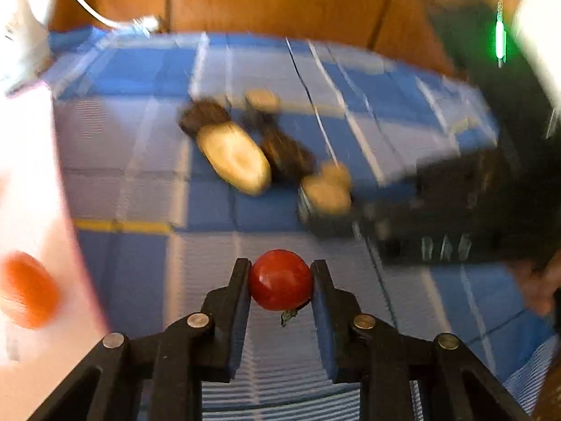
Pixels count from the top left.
Input: narrower than 10 mm, the tomato at (280, 279)?
Output: Nope.
Input: If I'm looking through this camera, how far away is the tomato at (280, 279) in millimetres? No need to be exact.
Output: 103 mm.
